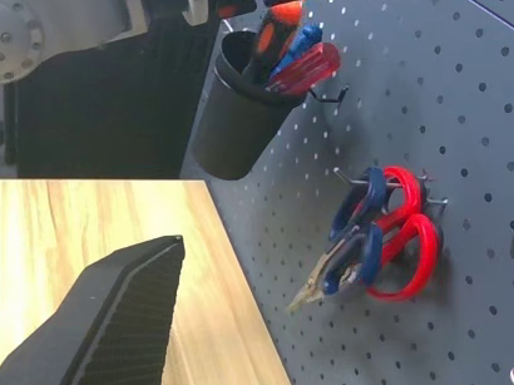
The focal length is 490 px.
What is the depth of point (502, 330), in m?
0.289
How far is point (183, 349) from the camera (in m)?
0.490
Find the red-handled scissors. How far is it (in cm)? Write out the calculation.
Location: (406, 218)
Opposite edges: (382, 232), (437, 238)
Size in the image = √((437 − 382)² + (238 − 232)²) = 55 px
Physical size ≈ 3.8 cm
Depth = focal length × physical size / size in the image = 490 × 3.8 / 55 = 33.9 cm
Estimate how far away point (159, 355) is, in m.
0.088
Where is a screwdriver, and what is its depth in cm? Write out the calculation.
Location: (281, 21)
Opposite edges: (258, 33), (287, 46)
Size in the image = √((287 − 258)² + (46 − 33)²) = 32 px
Physical size ≈ 2.4 cm
Depth = focal length × physical size / size in the image = 490 × 2.4 / 32 = 36.8 cm
